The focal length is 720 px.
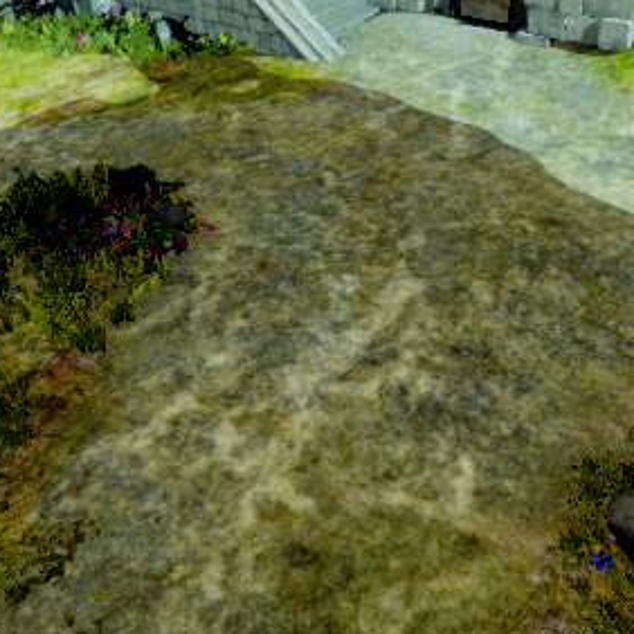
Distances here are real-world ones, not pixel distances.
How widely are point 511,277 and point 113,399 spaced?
3.59m

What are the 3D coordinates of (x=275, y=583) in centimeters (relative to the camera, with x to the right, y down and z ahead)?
(-21, 153, 477)

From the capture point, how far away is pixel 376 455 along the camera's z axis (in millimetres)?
5434

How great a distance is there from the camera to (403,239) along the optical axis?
724 centimetres

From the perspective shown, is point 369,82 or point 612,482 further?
point 369,82

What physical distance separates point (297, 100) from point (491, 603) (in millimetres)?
7315

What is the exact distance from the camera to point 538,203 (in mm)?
7508

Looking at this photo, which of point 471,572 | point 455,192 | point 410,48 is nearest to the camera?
point 471,572

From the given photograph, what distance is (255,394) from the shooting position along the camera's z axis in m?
5.90

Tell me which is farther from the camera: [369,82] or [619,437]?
[369,82]

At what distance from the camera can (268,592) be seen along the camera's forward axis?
4.73 meters

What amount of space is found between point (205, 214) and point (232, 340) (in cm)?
205

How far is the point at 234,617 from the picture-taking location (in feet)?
15.3

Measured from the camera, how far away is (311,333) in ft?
20.9

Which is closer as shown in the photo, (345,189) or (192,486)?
(192,486)

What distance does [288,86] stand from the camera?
10.3m

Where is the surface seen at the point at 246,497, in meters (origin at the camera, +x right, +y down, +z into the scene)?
(-0.44, 1.15, 5.23)

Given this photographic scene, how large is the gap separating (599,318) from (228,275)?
346cm

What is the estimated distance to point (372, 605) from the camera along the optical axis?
15.1 feet

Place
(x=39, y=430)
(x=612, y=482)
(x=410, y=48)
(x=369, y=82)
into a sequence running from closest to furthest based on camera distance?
1. (x=612, y=482)
2. (x=39, y=430)
3. (x=369, y=82)
4. (x=410, y=48)

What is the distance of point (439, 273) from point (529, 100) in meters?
4.09

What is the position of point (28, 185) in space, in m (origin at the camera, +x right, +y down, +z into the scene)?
(-3.12, -1.50, 8.14)

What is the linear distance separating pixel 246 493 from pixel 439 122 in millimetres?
5731
